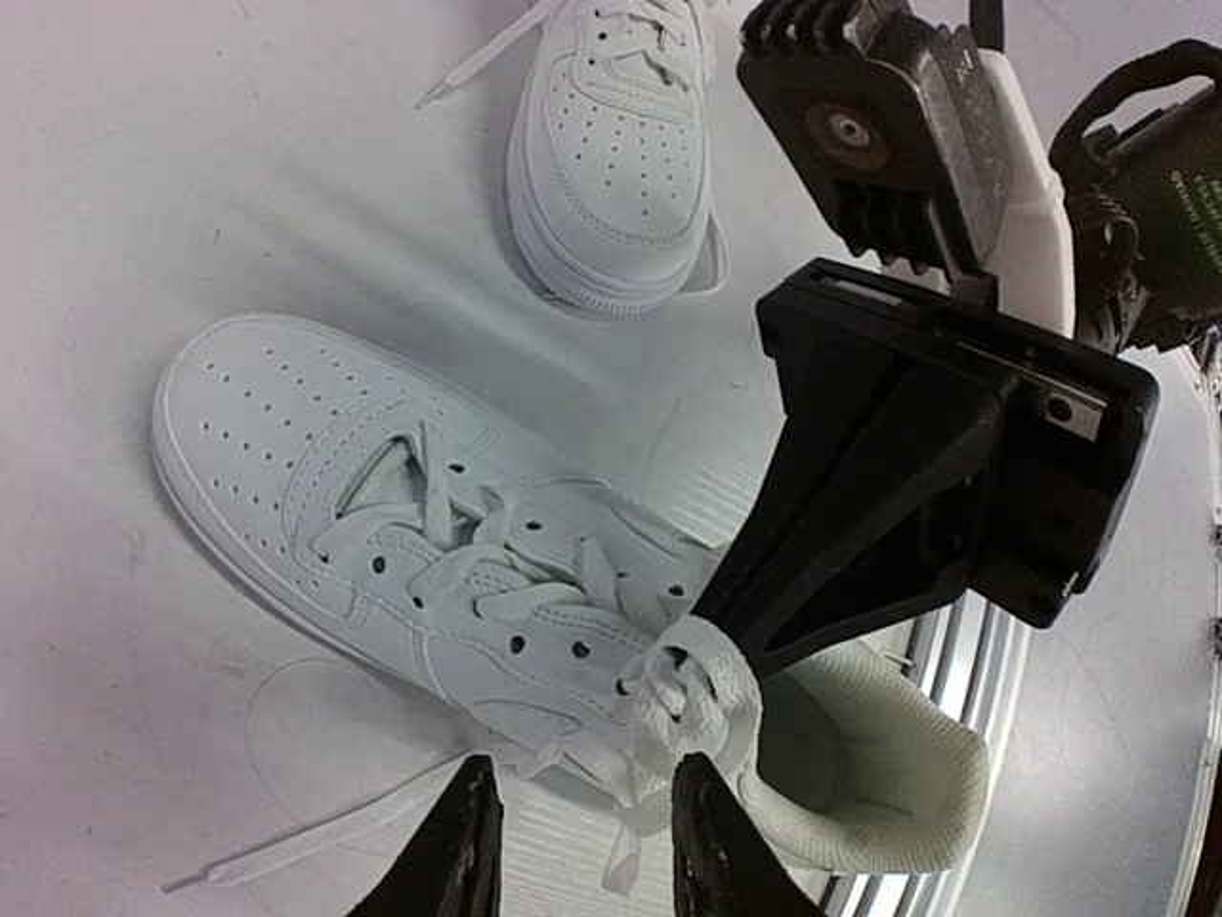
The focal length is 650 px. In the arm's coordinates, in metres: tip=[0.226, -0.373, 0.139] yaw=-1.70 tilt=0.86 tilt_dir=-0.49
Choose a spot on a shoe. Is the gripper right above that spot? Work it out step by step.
Shoe: at (392, 514)
Spot straight below the gripper: (494, 733)
Gap right in the image: about -0.030 m
Gap up in the image: about 0.053 m
Image right, in the arm's axes = (cos(yaw), sin(yaw)) = (cos(-1.70), sin(-1.70)) = (-0.129, -0.992)
Image up, in the arm's axes = (-sin(yaw), cos(yaw)) = (0.992, -0.129)
Move = gap right * image right + gap up * image up = -0.030 * (-0.129, -0.992) + 0.053 * (0.992, -0.129) = (0.056, 0.023) m
Goal = tip + move = (0.226, -0.373) + (0.056, 0.023) = (0.282, -0.350) m
Distance to move = sqrt(0.056^2 + 0.023^2) = 0.061 m
Lined up (within 0.02 m)? 0.061 >= 0.02, so no
